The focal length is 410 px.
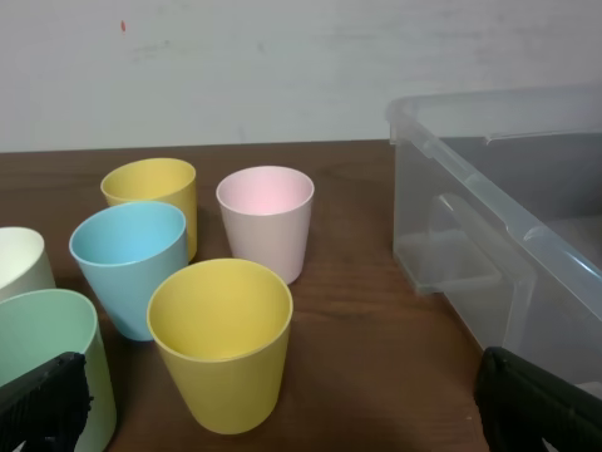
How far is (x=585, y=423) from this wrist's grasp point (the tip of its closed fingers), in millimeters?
59

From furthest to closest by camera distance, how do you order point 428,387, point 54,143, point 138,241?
point 54,143, point 138,241, point 428,387

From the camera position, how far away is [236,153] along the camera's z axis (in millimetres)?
565

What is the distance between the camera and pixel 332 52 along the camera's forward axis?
527 millimetres

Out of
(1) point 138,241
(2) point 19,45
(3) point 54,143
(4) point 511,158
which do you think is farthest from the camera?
(3) point 54,143

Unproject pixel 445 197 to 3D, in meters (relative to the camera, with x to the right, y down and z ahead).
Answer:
(0.092, -0.018, 0.267)

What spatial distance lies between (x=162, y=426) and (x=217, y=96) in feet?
1.408

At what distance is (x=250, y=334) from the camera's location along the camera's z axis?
0.257 metres

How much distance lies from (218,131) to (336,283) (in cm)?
32.7

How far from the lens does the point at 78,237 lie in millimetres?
268

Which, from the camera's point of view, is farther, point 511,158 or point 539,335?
point 511,158

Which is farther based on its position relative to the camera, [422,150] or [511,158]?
[511,158]

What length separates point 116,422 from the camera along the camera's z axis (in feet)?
0.784

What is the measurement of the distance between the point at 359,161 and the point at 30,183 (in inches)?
16.70

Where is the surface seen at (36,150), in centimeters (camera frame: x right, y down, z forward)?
(-39.0, -11.2, 57.3)

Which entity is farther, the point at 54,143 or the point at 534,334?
the point at 54,143

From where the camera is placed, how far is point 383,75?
54.8 centimetres

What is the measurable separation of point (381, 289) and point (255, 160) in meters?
0.277

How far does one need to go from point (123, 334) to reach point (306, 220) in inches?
6.40

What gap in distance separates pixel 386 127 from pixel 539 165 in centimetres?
24.9

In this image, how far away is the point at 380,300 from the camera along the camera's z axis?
33.5 centimetres

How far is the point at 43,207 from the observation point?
447 millimetres

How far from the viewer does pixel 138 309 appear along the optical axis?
0.270 m

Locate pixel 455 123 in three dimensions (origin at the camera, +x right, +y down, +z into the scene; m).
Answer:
(0.125, -0.083, 0.338)

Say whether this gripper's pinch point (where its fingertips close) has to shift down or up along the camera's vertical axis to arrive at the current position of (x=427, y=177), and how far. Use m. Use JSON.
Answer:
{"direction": "up", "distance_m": 0.067}

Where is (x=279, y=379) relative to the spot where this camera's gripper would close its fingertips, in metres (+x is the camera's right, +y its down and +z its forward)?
(-0.005, 0.054, 0.139)

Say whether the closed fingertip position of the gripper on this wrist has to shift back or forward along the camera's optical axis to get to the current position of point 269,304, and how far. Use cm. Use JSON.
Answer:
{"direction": "forward", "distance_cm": 14.1}
